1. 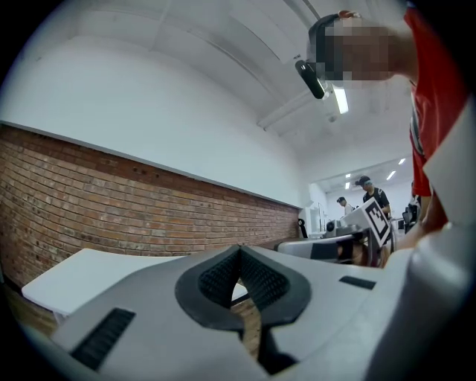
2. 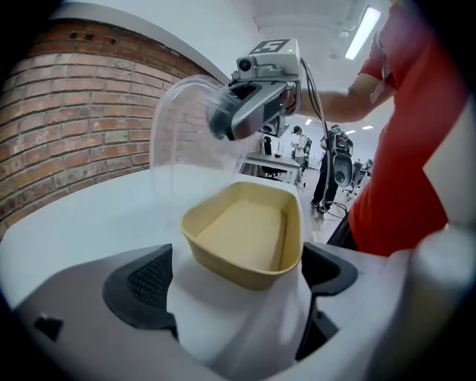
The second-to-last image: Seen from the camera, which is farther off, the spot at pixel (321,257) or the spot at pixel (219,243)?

the spot at pixel (219,243)

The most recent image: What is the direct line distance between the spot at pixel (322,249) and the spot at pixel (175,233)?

about 17.8 centimetres

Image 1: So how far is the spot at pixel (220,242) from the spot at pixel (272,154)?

about 177.1 centimetres

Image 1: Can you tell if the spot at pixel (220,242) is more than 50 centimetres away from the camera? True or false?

true

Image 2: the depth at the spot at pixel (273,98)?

about 11.1 centimetres

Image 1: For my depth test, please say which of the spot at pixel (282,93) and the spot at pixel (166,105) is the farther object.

the spot at pixel (282,93)

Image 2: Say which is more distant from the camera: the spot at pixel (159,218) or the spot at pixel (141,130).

the spot at pixel (141,130)

